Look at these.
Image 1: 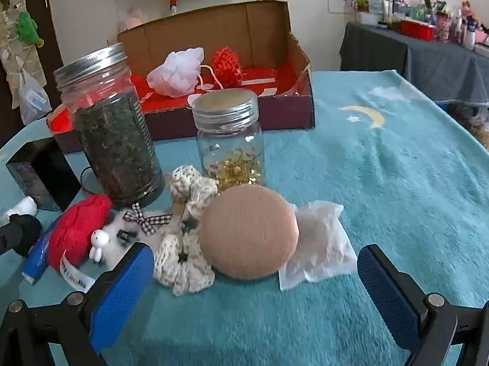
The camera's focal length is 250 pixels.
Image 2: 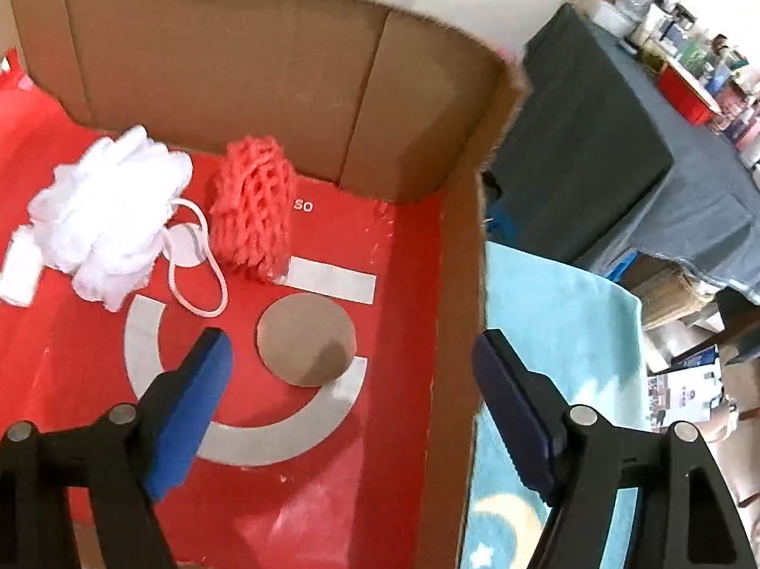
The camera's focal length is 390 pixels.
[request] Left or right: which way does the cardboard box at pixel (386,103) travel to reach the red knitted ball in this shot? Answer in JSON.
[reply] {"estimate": "left"}
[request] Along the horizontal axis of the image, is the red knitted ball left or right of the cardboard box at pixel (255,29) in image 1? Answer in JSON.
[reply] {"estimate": "left"}
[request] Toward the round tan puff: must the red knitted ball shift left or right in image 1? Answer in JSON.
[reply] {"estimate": "right"}
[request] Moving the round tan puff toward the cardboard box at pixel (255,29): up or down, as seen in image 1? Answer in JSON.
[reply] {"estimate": "up"}
